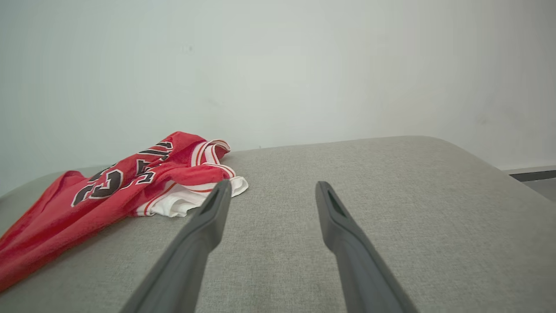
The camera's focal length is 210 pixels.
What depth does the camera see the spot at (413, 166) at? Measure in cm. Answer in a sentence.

It's roughly 33.2 centimeters from the lens.

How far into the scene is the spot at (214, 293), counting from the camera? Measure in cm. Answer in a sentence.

I'd estimate 18.7 centimeters.

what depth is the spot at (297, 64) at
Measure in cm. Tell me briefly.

Around 62.4 centimeters.

